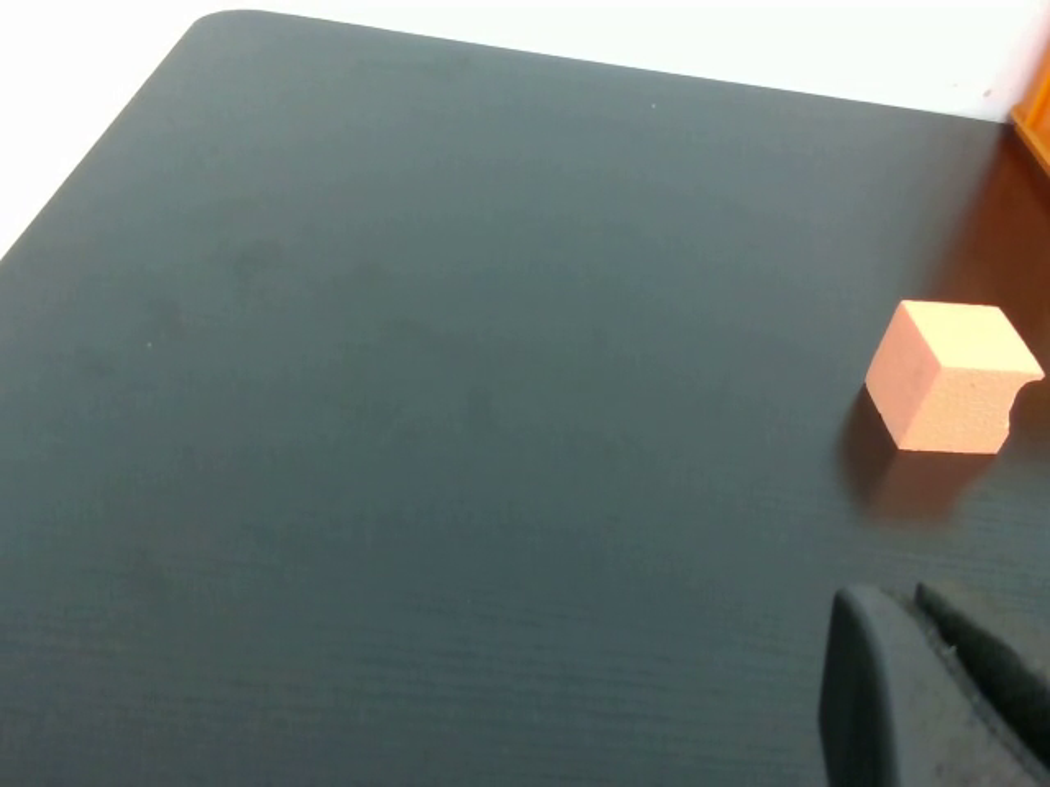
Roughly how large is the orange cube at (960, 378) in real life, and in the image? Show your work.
Physical size ≈ 5.1 cm
Opposite edges: (869, 372), (1026, 384)
Size in pixels = √((1026 - 869)² + (384 - 372)²) = 157 px
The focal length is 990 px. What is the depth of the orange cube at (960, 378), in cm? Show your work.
Distance = focal length × physical size / size in pixels = 990 × 5.1 / 157 = 32.2 cm
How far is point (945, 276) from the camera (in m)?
0.429
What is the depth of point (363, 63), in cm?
51.4
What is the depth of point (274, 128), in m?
0.448
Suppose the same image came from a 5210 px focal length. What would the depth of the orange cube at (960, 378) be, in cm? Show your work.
Distance = focal length × physical size / size in pixels = 5210 × 5.1 / 157 = 169.2 cm
